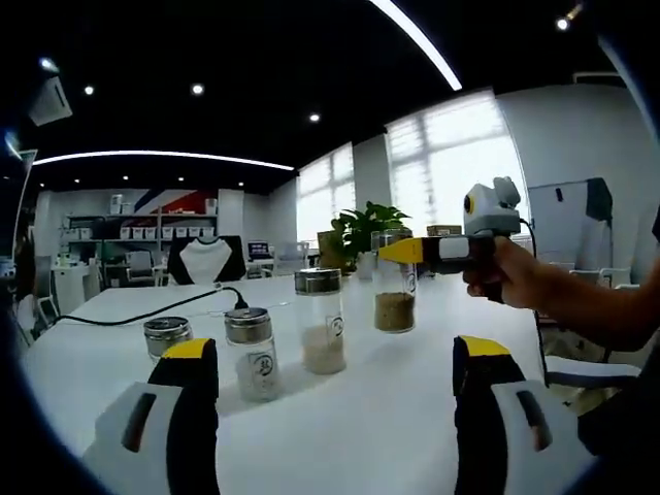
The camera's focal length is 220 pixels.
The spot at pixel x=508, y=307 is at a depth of 34.5 cm.
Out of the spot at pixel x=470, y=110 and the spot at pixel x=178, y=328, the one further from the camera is the spot at pixel x=470, y=110.
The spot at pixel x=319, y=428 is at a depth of 12.8 cm.
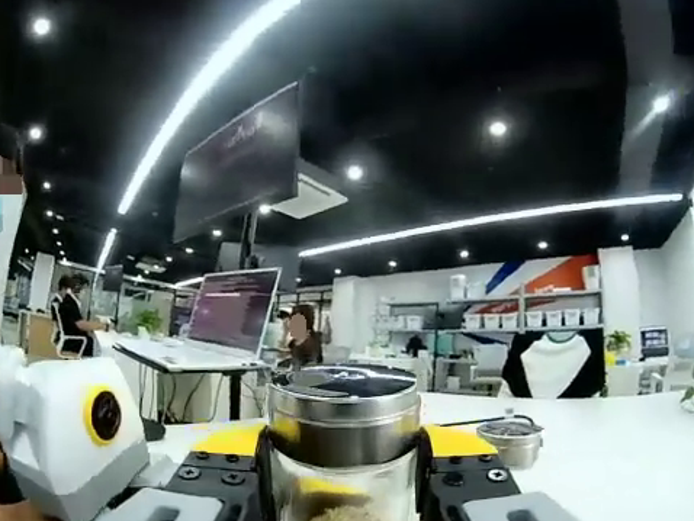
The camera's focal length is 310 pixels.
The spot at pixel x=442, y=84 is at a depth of 220.9 cm.
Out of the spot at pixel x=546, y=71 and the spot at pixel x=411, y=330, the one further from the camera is the spot at pixel x=411, y=330.
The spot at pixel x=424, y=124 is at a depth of 272.2 cm.
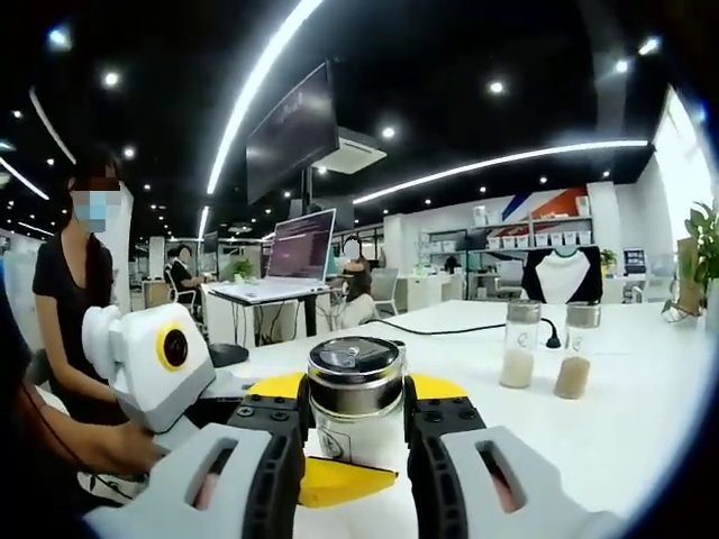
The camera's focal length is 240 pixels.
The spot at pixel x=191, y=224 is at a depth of 559.8 cm.
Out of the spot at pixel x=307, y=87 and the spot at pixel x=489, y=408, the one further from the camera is the spot at pixel x=307, y=87.
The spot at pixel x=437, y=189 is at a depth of 532.9 cm.
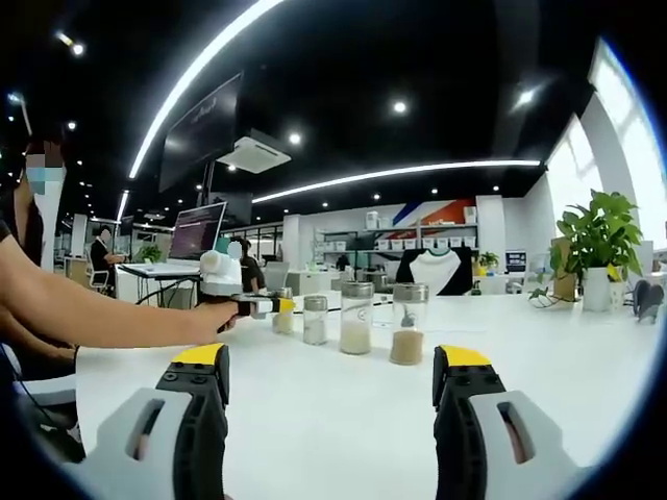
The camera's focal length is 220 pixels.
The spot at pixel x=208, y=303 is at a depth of 31.5 cm.
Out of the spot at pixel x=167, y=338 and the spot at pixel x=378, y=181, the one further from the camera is the spot at pixel x=378, y=181.
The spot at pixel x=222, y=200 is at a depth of 193.8 cm.
